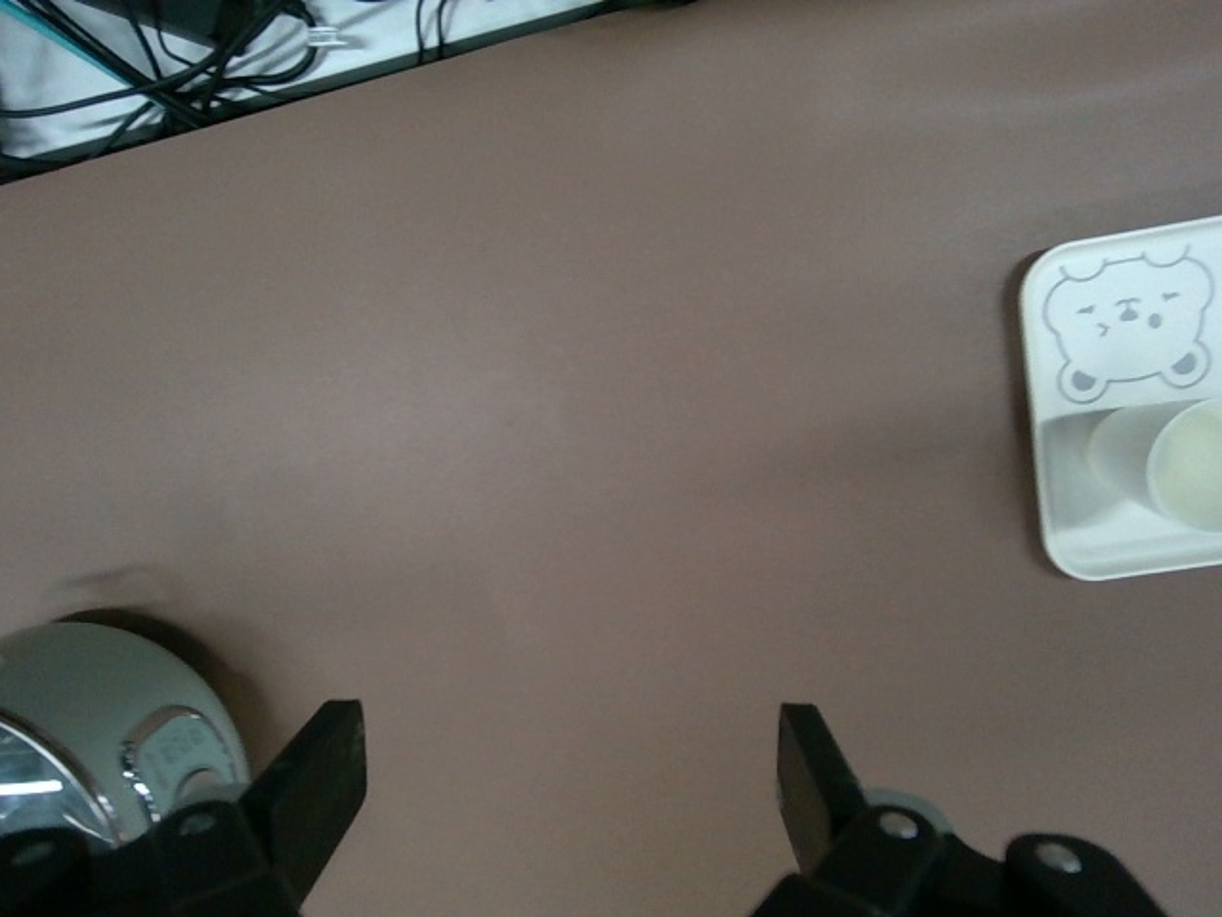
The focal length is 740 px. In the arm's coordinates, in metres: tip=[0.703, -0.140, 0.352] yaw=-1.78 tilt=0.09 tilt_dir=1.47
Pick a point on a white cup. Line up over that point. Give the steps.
White cup: pixel (1156, 453)
Spot straight below the gripper: (646, 505)
Gap right in the picture ~ 0.286 m
Gap up in the picture ~ 0.039 m
Picture right, in the arm's axes = (cos(yaw), sin(yaw)) = (cos(-1.78), sin(-1.78)) = (-0.208, -0.978)
Picture up, in the arm's axes = (-sin(yaw), cos(yaw)) = (0.978, -0.208)
Move = gap right * picture right + gap up * picture up = 0.286 * (-0.208, -0.978) + 0.039 * (0.978, -0.208) = (-0.021, -0.288) m
New position = tip + move = (0.703, -0.140) + (-0.021, -0.288) = (0.682, -0.428) m
Length of the move = sqrt((-0.021)**2 + (-0.288)**2) = 0.289 m
Lined up already (within 0.02 m)? 0.289 >= 0.02, so no
